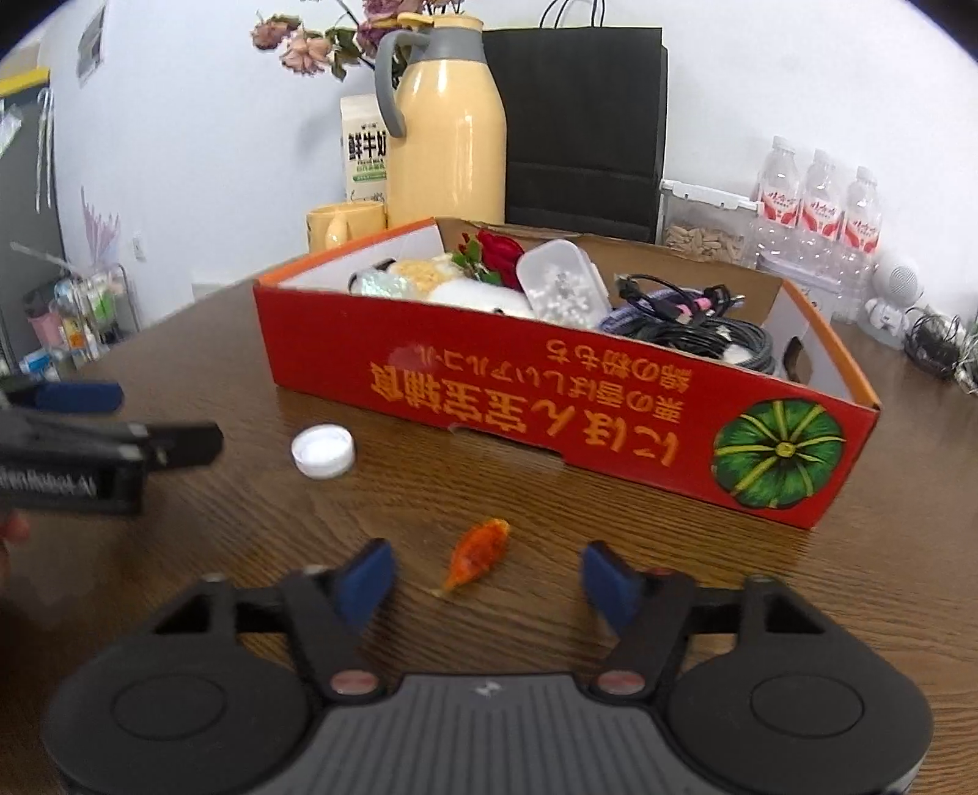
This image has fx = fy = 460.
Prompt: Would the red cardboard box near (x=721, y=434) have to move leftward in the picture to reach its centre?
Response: yes

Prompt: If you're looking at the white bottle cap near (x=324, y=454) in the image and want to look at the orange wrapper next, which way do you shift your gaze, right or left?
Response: right

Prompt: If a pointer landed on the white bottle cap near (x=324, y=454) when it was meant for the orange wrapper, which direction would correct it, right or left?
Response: right

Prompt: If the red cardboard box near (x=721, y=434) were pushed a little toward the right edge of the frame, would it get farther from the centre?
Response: yes

